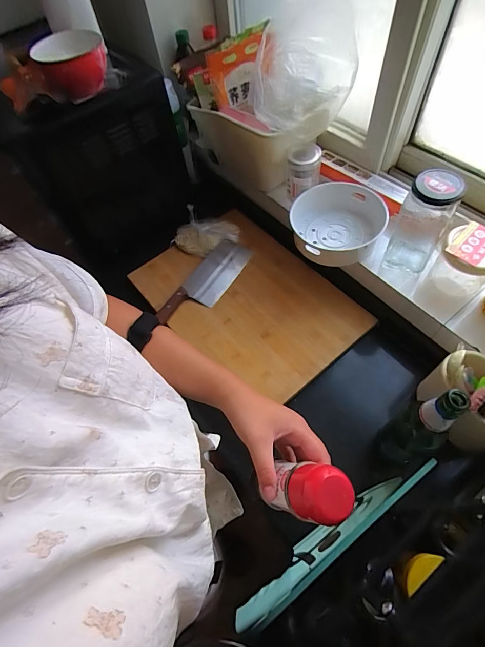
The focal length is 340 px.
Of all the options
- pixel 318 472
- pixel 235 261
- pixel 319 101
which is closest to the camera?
pixel 318 472

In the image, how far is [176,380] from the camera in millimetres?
399

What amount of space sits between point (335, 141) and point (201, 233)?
378 mm

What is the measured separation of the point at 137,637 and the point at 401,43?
0.832 meters

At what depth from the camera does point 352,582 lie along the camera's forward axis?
47.9 cm

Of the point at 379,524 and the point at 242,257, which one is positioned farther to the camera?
the point at 242,257

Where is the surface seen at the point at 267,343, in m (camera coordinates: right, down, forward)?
(0.053, 0.043, 0.717)

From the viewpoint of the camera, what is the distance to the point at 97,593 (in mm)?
197

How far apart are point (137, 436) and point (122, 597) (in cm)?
12.4

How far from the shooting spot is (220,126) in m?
0.764

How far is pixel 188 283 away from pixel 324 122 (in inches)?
16.89

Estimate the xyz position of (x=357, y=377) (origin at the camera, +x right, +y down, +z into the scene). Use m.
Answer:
(0.239, 0.111, 0.702)

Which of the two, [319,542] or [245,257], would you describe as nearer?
[319,542]

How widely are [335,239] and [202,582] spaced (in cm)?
64.8

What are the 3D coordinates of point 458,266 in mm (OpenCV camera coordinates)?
(370, -97, 581)

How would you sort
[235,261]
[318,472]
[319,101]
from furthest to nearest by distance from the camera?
1. [235,261]
2. [319,101]
3. [318,472]

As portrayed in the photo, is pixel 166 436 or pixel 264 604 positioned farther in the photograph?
pixel 264 604

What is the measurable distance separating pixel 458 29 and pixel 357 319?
0.521m

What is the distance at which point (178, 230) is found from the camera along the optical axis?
0.900 m

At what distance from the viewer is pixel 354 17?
23.32 inches

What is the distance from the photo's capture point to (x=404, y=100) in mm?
629

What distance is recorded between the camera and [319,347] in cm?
69.6

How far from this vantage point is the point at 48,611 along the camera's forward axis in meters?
0.177
